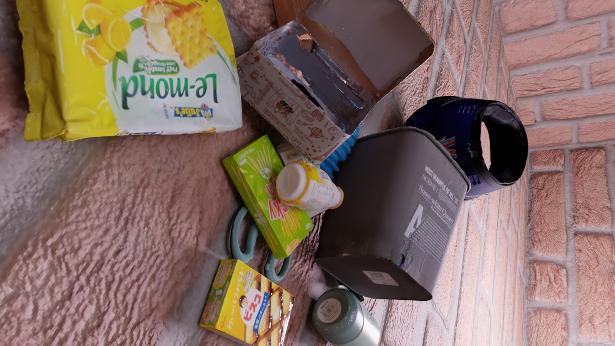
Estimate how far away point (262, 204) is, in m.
0.603
